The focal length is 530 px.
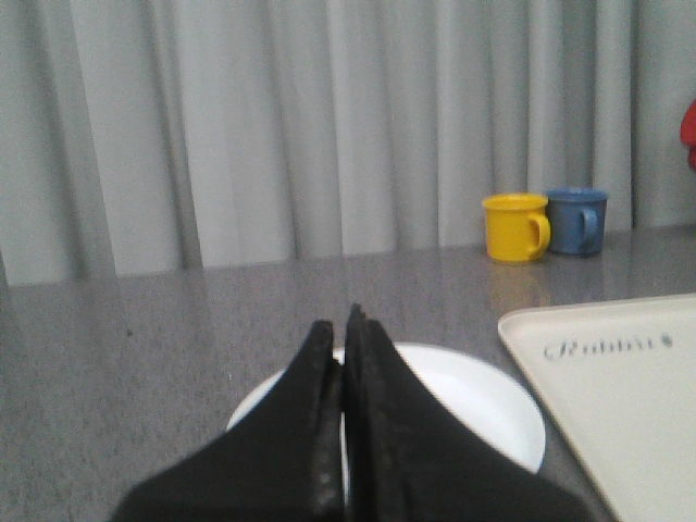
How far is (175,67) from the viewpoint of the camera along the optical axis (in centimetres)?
69.8

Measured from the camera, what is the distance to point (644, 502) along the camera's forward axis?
10.13 inches

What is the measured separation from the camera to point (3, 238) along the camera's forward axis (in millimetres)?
731

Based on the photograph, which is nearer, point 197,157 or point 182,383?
point 182,383

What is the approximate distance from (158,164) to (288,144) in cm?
17.7

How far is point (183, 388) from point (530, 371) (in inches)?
10.34

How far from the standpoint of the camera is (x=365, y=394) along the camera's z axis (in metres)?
0.089

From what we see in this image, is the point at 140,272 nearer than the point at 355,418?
No

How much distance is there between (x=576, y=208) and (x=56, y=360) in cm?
57.8

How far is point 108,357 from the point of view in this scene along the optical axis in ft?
1.610

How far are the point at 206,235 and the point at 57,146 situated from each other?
0.231m

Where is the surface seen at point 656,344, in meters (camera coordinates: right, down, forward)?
(0.234, 0.081, 0.409)

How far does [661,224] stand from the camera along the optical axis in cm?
75.3

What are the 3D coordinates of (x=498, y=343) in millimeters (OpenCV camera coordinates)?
(124, 88, 445)

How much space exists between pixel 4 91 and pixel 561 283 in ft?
2.342

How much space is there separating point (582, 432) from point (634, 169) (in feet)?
1.780

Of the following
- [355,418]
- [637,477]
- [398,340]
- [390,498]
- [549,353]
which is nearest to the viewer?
[390,498]

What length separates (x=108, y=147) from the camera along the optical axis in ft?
2.317

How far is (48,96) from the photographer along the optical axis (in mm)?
711

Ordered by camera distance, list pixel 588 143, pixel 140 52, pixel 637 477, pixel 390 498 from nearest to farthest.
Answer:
1. pixel 390 498
2. pixel 637 477
3. pixel 140 52
4. pixel 588 143

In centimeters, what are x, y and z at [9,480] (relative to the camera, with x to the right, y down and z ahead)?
(-20.6, 14.8, 32.5)

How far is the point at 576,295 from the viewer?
53.2cm

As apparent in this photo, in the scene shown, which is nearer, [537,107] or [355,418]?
[355,418]
